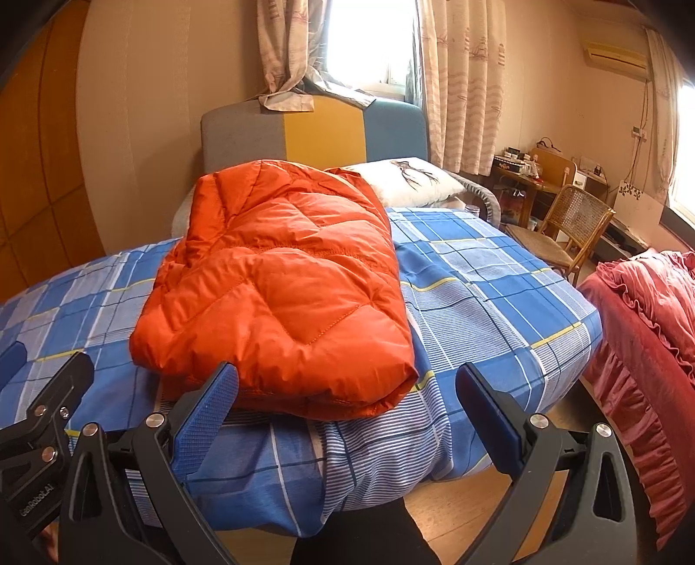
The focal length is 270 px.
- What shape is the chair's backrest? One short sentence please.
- It's roughly rectangular with rounded corners.
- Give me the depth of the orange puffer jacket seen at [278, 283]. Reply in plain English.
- Depth: 8.0 inches.
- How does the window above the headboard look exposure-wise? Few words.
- Overexposed, blown out to white
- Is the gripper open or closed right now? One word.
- Open
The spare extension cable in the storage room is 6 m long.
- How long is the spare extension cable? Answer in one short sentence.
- The spare extension cable is 6 m long.
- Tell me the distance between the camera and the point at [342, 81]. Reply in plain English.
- I'd say 43.4 inches.
